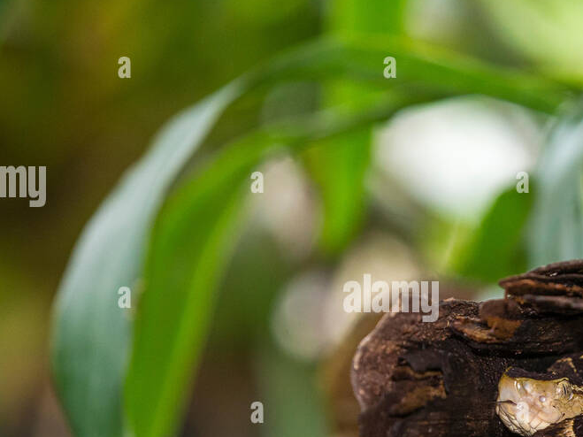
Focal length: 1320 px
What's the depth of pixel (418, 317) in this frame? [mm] The depth is 367 mm.
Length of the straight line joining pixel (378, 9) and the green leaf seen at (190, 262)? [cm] roughly 19.9 cm
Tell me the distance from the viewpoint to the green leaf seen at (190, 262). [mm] I'd say 609 mm.
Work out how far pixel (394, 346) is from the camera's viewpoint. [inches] The depth is 14.5 in.
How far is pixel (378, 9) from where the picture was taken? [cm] The depth is 71.6 cm.
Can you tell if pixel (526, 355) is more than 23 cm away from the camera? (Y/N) Y
